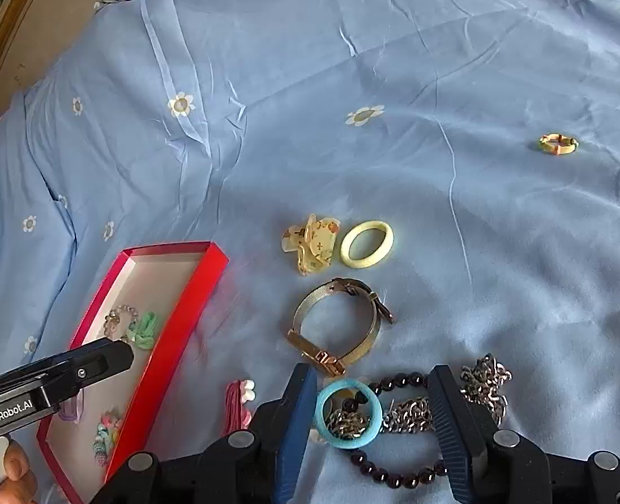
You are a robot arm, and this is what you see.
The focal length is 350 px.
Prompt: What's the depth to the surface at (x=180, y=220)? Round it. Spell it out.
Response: Fifty-two centimetres

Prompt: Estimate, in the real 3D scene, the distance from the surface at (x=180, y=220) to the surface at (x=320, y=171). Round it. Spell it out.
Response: Twenty-nine centimetres

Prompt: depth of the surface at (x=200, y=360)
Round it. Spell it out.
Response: Twenty-six centimetres

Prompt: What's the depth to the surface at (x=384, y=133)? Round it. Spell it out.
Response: Thirty-two centimetres

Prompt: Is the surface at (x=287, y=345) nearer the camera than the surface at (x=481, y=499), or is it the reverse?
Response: The surface at (x=481, y=499)

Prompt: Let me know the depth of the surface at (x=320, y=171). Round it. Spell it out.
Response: Thirty-two centimetres

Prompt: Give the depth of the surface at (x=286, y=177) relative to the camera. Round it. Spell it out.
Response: Thirty-five centimetres

